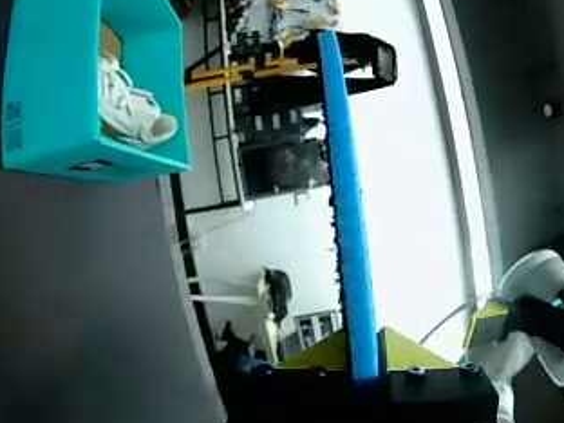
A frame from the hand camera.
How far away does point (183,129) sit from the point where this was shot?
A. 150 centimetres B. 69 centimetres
B
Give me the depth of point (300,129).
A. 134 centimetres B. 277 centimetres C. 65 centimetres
B
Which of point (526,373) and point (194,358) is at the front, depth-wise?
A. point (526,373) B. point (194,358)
B
